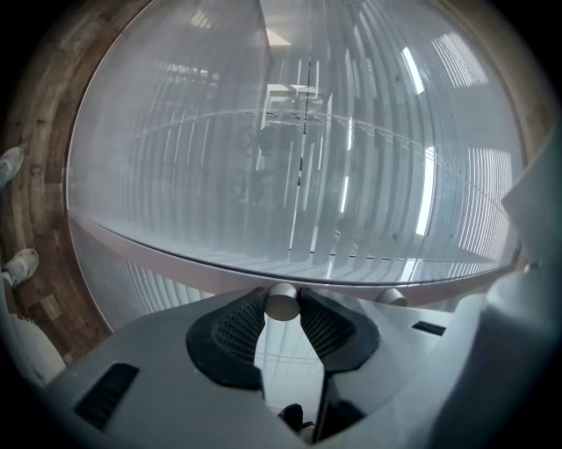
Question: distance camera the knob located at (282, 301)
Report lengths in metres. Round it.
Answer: Estimated at 0.09 metres.

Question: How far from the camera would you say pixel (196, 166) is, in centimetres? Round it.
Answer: Pixel (196, 166) sits about 13 centimetres away.

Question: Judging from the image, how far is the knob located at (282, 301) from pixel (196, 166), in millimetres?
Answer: About 166 millimetres.

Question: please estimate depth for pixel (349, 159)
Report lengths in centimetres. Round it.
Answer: Somewhere near 12 centimetres.

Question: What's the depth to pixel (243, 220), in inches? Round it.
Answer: It's roughly 6 inches from the lens.

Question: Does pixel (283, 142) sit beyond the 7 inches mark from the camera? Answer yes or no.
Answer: no

